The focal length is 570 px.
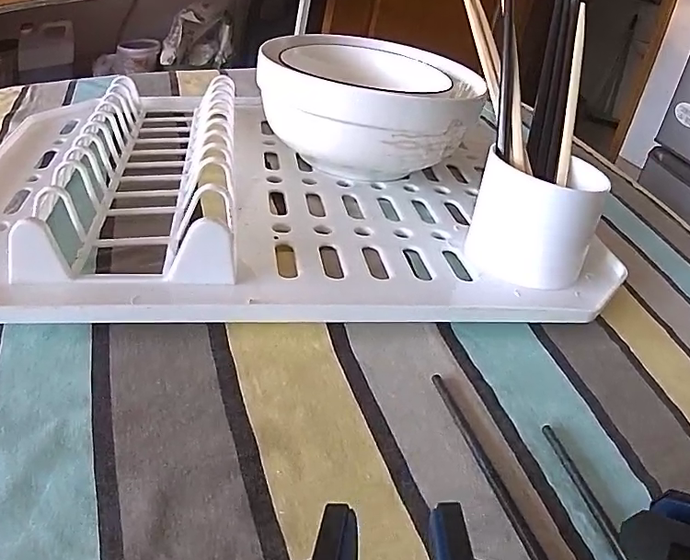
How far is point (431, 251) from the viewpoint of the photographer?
1.023 ft

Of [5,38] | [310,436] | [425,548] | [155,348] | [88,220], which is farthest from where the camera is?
[5,38]

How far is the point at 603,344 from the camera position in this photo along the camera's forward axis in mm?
281

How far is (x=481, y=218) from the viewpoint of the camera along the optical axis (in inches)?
11.71

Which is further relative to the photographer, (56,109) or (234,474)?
(56,109)

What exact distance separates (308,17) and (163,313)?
1.312m

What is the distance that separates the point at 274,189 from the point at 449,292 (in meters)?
0.137

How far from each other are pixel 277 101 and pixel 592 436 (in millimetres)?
260

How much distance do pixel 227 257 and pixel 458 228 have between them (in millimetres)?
154

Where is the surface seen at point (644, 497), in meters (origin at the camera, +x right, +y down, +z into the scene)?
(0.123, 0.086, 0.196)

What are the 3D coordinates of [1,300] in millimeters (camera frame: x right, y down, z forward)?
(-150, 3, 215)

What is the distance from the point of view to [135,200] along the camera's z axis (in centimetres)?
31.9

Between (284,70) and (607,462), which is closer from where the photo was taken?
(607,462)

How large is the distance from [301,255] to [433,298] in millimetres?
71

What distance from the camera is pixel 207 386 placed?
0.214 metres

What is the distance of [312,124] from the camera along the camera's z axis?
0.331 m

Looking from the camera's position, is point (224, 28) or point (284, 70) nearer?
point (284, 70)

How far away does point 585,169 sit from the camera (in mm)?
301

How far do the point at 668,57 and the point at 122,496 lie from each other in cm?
315.3

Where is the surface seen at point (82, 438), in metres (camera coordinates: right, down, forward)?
(-0.096, 0.053, 0.184)

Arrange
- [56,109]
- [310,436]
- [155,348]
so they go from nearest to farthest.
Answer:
[310,436], [155,348], [56,109]

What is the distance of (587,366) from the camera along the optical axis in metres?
0.261

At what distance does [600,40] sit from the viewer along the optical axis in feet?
10.973
